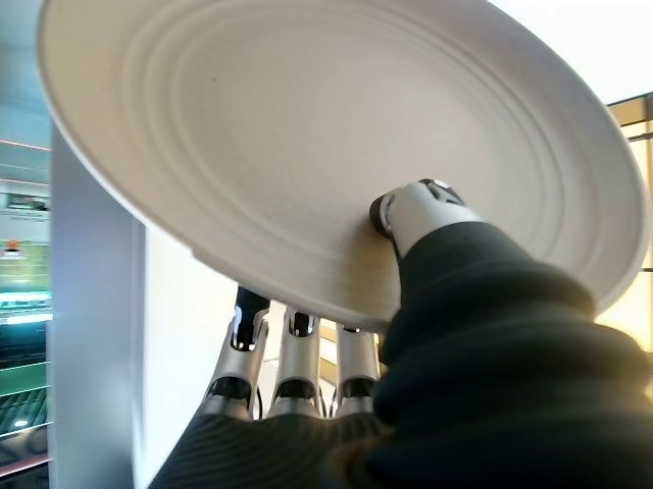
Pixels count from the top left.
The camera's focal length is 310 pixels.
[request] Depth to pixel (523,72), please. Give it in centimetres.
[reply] Its depth is about 16.8 cm.
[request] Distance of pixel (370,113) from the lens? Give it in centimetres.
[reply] Approximately 15.9 cm.
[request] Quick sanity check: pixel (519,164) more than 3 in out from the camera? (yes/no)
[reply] yes
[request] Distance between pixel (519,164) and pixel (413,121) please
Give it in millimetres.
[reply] Estimated: 56 mm.
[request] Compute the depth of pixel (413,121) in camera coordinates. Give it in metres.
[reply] It's roughly 0.164 m from the lens.
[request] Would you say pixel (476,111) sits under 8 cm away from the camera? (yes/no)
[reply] no
